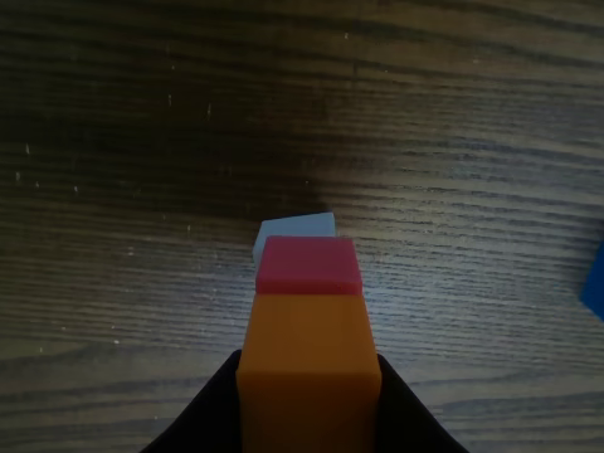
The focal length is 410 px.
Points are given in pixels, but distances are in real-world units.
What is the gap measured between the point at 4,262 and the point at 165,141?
82 millimetres

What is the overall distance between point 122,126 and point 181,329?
81 millimetres

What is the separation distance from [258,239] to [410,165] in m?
0.058

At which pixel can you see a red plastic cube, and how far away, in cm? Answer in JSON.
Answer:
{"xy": [308, 266], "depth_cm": 10.3}

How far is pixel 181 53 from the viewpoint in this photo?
0.427 feet

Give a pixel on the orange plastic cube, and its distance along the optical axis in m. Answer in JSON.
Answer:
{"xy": [311, 355], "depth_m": 0.076}

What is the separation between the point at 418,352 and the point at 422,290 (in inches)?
1.15

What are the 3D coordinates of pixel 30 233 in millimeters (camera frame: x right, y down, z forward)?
(-102, 3, 152)

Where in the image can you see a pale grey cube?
[292,232]

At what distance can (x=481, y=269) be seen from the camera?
0.503 feet

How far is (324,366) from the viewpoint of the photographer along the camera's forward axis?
0.074 metres

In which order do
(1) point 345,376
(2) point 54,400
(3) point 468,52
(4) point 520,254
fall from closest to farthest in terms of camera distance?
1. (1) point 345,376
2. (3) point 468,52
3. (4) point 520,254
4. (2) point 54,400

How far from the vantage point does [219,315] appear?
0.163 meters

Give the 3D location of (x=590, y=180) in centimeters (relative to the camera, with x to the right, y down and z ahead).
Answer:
(10.1, -1.6, 14.1)

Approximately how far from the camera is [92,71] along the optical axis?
0.133 m

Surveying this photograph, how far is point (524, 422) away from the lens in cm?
17.8

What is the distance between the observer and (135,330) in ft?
0.544

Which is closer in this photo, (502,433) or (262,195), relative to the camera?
(262,195)

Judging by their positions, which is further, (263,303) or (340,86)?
(340,86)

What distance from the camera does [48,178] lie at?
145mm
